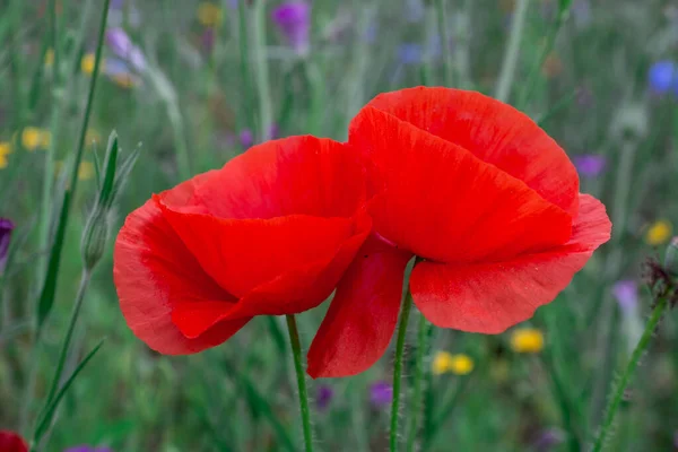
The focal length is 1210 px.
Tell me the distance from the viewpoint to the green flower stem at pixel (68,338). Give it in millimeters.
337mm
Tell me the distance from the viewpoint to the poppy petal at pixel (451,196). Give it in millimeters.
305mm
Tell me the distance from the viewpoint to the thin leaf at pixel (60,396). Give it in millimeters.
348mm
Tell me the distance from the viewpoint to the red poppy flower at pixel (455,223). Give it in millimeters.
305mm
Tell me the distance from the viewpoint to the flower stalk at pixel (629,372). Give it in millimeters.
318mm
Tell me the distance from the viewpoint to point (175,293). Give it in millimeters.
322mm
